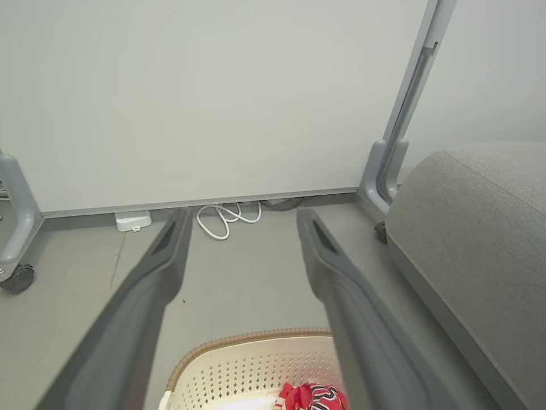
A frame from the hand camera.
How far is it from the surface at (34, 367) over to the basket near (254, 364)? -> 40.1 centimeters
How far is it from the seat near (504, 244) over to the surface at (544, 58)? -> 76.2 centimeters
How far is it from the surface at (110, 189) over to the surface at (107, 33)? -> 36.1 centimeters
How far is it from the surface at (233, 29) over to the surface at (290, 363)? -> 62.9 centimeters
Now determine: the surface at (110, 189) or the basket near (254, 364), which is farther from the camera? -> the surface at (110, 189)
